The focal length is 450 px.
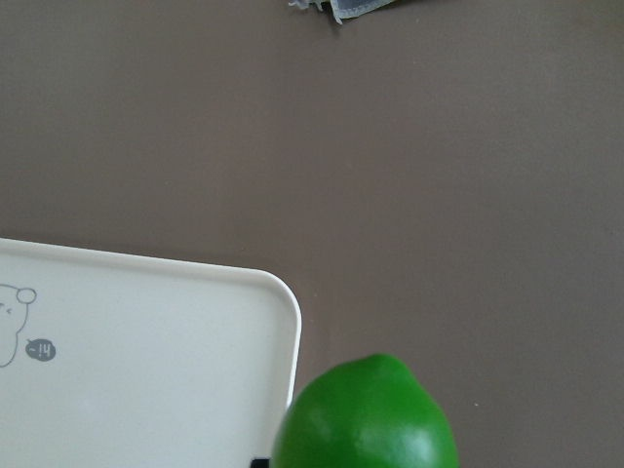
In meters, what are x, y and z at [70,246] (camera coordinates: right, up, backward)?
(-0.189, -0.011, -0.351)

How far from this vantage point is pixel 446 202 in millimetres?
285

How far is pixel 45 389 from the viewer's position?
1.097 feet

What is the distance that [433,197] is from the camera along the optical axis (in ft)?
0.944

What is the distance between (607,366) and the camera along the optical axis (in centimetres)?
24.9

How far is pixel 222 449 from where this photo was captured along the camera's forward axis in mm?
293

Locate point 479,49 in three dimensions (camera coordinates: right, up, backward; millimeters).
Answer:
(109, 120, -295)

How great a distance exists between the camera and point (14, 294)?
1.167ft

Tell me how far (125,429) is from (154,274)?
0.109 metres

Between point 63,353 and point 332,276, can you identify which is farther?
point 63,353

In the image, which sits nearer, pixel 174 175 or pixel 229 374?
pixel 229 374

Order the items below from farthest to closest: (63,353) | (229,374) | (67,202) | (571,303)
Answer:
(67,202) > (63,353) > (229,374) > (571,303)

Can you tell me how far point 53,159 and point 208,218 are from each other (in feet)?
0.502

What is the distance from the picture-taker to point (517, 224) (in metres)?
0.273

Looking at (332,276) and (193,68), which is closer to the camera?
(332,276)

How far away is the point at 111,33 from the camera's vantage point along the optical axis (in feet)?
1.231

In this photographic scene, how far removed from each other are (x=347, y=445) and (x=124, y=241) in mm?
270

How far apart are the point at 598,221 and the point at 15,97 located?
45.8 cm

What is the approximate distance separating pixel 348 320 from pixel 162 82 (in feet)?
0.767

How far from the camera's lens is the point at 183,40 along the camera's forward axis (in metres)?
0.356

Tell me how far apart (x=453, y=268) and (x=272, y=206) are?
0.127 m

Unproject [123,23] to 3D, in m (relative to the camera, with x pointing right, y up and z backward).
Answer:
(-0.158, 0.173, -0.374)

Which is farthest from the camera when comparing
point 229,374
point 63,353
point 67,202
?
point 67,202
